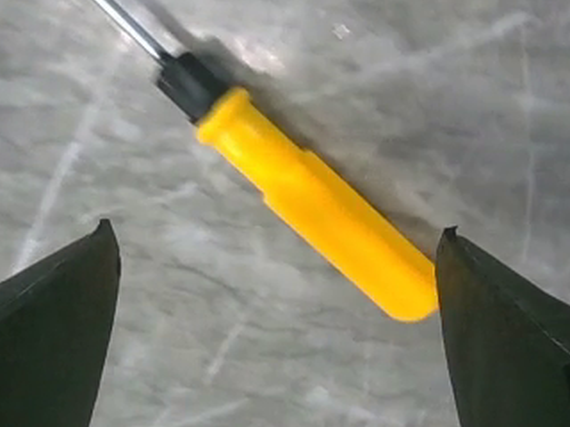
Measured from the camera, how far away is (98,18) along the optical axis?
19.9 cm

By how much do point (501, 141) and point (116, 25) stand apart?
0.367ft

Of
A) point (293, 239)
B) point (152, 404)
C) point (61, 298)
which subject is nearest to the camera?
point (61, 298)

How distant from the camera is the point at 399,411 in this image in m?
0.229

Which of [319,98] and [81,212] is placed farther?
[81,212]

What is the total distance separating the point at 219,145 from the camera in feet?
0.613

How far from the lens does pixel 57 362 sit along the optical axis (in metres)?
0.116

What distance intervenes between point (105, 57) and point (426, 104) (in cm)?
9.4

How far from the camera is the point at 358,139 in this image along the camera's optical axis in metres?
0.192

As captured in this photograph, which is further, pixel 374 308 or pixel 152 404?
pixel 152 404

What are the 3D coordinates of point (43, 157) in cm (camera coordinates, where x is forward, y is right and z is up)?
(22.6, -7.8, 1.8)

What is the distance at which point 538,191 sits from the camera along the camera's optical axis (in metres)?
0.184

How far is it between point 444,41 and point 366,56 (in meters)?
0.021

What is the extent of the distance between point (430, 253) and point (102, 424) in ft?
0.485

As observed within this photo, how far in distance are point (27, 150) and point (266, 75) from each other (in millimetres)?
87

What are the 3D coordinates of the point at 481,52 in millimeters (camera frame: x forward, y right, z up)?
(173, 50, 41)

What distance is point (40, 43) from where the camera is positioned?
20.8 centimetres

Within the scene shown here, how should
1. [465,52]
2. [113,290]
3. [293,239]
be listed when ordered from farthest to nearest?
[293,239] → [465,52] → [113,290]

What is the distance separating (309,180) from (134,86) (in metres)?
0.061

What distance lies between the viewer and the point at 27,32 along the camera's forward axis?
208mm

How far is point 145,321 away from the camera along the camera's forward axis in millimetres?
243

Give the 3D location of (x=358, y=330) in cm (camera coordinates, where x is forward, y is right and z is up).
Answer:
(22.0, 2.3, -3.6)

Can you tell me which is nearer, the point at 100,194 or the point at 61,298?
the point at 61,298
